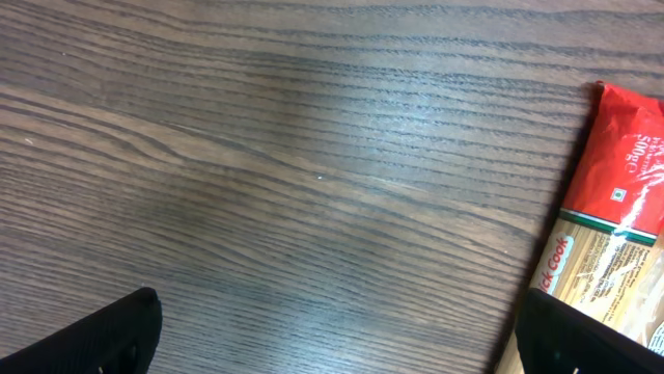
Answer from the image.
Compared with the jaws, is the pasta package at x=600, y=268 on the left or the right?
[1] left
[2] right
[2] right
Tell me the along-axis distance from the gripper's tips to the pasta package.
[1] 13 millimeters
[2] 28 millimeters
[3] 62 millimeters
[3] 62 millimeters
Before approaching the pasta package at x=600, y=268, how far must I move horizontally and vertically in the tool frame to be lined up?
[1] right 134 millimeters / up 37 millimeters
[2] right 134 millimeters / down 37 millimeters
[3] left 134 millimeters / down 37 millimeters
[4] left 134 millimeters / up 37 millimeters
[2] right 134 millimeters / down 37 millimeters
